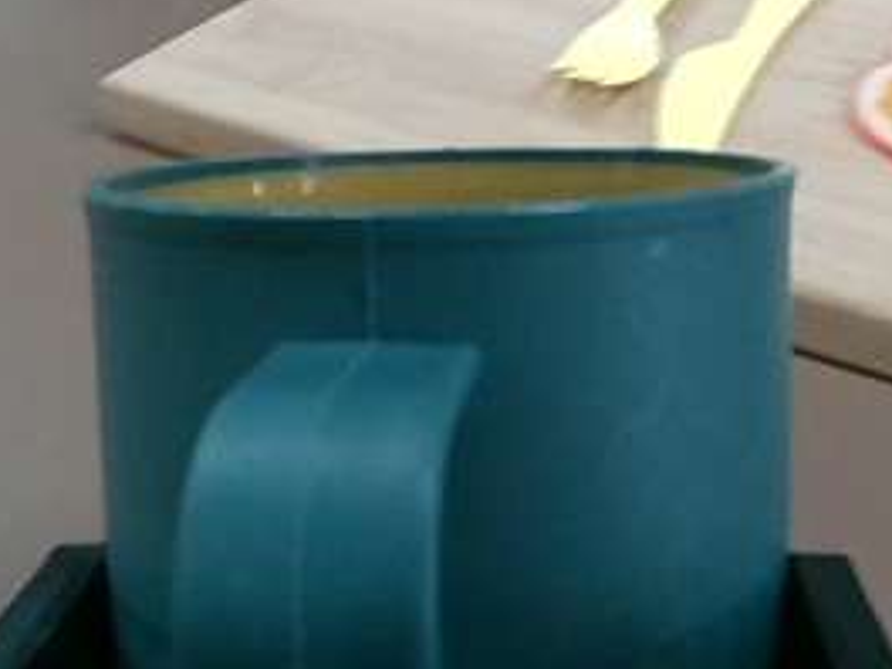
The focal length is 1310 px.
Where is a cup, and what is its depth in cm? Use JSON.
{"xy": [444, 407], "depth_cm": 10.1}
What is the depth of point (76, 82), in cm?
39.9
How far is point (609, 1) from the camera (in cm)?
43.4
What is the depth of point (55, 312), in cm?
29.7
